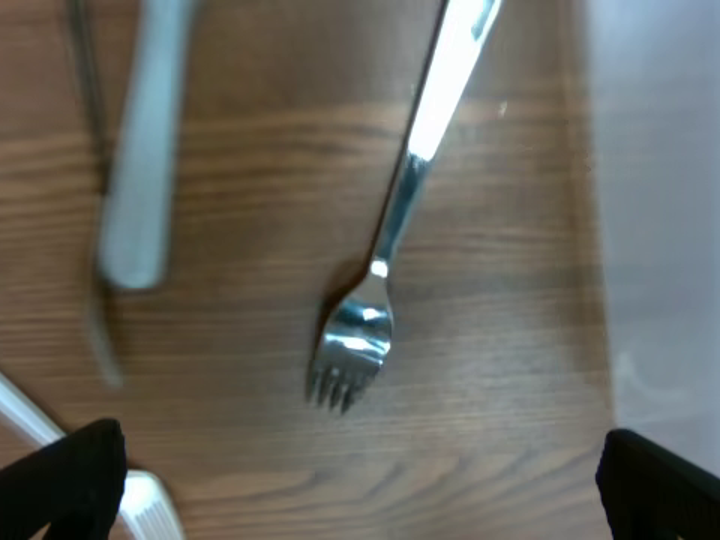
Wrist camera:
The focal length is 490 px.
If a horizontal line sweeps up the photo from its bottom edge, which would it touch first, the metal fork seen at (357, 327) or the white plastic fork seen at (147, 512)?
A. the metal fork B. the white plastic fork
B
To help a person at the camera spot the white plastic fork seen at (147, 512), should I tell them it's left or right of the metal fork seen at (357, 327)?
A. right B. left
B
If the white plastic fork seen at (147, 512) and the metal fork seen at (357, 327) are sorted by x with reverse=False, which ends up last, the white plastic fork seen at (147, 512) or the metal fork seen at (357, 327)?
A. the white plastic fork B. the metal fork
B
